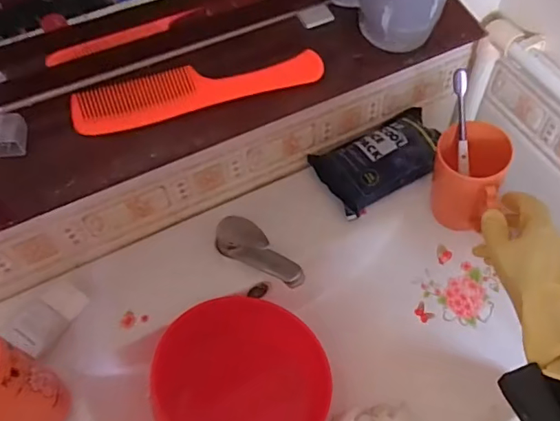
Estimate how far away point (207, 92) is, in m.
0.44
